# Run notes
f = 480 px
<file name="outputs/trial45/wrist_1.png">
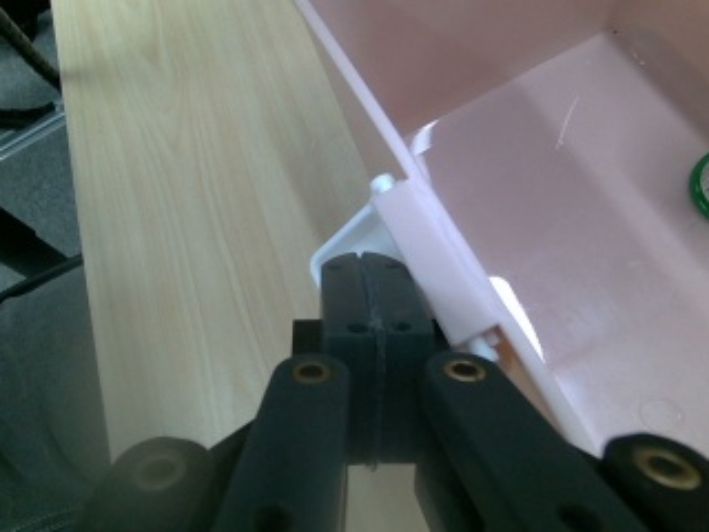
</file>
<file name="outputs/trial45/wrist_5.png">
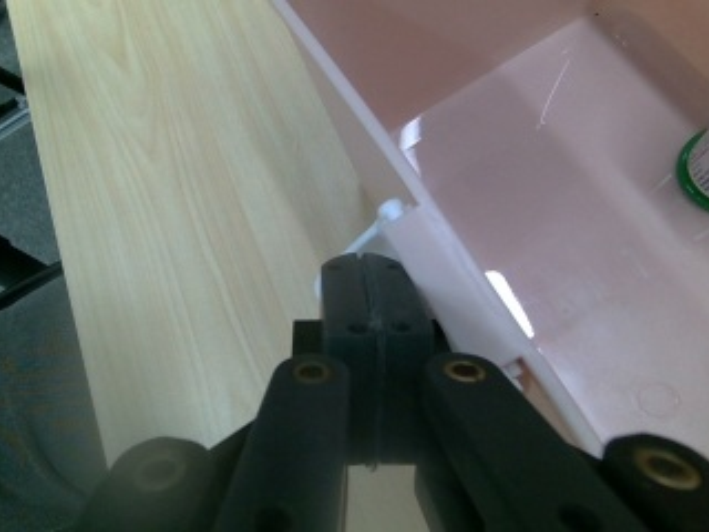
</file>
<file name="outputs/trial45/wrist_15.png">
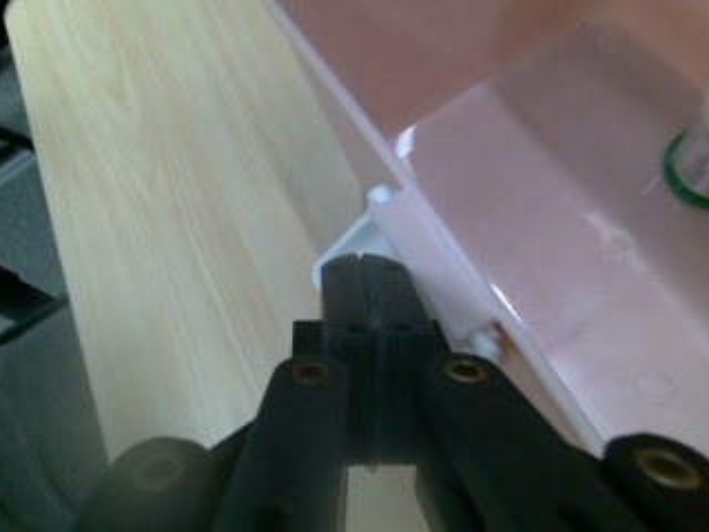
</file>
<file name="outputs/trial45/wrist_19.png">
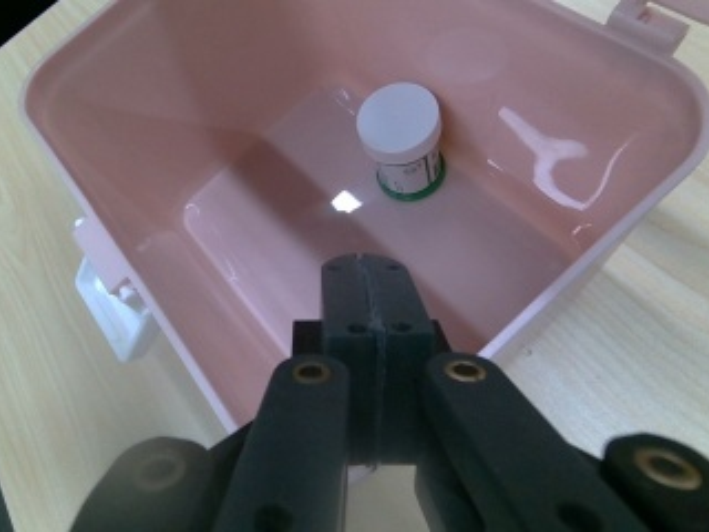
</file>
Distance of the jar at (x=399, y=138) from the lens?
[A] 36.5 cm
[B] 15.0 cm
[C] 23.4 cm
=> [C] 23.4 cm
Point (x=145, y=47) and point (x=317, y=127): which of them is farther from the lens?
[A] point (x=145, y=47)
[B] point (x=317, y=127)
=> [B] point (x=317, y=127)
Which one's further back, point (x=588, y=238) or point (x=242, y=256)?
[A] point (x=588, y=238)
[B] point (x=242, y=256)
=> [B] point (x=242, y=256)
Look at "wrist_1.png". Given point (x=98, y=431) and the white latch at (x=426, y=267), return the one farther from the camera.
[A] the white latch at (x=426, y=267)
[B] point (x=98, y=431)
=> [B] point (x=98, y=431)
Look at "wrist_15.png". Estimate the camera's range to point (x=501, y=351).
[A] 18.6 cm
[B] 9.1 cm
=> [B] 9.1 cm
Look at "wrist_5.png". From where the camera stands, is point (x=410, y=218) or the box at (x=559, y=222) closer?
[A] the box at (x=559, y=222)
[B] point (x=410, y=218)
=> [B] point (x=410, y=218)
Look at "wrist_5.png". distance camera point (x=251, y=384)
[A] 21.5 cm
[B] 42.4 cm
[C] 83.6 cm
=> [A] 21.5 cm
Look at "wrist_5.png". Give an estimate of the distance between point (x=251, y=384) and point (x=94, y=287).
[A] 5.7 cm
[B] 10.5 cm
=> [B] 10.5 cm
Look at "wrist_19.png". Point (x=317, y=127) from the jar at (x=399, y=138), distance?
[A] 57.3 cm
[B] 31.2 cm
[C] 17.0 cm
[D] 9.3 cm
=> [D] 9.3 cm
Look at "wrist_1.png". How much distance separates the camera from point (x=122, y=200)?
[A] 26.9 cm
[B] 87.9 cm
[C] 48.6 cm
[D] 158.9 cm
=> [A] 26.9 cm
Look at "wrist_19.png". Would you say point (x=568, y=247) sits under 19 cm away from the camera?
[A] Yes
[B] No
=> [B] No
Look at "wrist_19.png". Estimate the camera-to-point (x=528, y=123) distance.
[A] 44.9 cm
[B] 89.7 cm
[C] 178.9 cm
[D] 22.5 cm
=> [D] 22.5 cm
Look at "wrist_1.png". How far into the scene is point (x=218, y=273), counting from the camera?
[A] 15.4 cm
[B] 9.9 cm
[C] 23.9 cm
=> [C] 23.9 cm
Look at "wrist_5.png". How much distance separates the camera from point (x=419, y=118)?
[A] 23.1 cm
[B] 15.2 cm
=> [A] 23.1 cm
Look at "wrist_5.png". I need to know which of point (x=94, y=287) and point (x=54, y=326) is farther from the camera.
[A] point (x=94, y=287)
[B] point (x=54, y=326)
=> [B] point (x=54, y=326)
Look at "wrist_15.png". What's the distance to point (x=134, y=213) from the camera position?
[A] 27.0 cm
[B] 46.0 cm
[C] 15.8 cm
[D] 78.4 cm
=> [A] 27.0 cm
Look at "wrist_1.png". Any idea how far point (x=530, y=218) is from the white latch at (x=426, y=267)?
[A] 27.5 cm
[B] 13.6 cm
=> [B] 13.6 cm
